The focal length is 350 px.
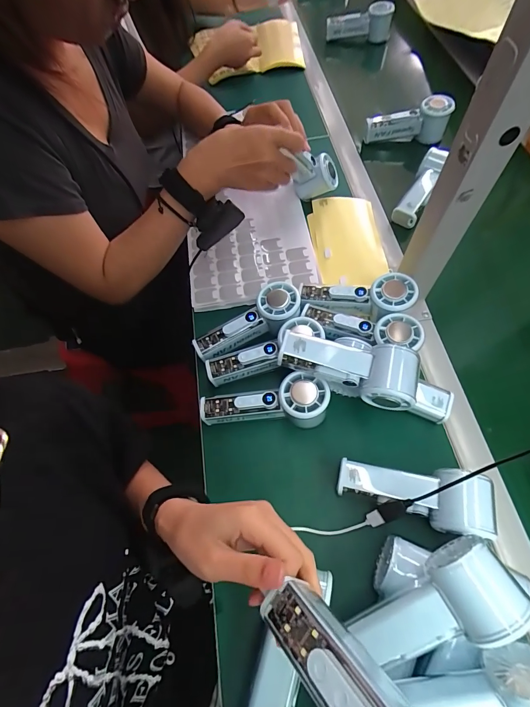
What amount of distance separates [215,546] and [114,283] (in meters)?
0.411

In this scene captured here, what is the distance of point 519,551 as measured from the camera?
348 mm

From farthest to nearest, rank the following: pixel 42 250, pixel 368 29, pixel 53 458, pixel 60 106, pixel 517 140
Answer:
pixel 368 29 > pixel 42 250 > pixel 60 106 > pixel 517 140 > pixel 53 458

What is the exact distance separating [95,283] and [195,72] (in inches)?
23.58

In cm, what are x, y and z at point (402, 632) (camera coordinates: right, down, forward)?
(11.1, 22.7, 28.3)

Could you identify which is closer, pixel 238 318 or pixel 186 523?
pixel 186 523

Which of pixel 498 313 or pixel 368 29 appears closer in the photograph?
pixel 368 29

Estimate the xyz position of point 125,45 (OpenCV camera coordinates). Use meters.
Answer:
(-0.220, -0.484, 0.548)

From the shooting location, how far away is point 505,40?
0.257 metres

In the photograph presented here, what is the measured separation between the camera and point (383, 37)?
88.4 centimetres

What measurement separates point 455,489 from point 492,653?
12.9cm

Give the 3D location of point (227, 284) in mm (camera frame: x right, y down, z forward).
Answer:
(-57, -105, 533)

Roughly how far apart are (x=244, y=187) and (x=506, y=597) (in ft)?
1.611

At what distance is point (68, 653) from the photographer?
0.765ft

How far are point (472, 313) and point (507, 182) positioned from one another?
0.460 m

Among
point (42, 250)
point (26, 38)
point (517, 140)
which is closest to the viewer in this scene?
point (517, 140)

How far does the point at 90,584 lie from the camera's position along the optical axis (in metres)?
0.256

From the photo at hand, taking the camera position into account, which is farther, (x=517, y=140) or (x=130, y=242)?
(x=130, y=242)

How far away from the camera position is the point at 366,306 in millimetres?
469

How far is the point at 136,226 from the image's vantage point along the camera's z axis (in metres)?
0.457

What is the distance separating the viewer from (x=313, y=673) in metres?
0.181

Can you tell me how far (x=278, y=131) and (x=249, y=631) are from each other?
1.798 feet

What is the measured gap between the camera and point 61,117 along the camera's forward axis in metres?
0.411
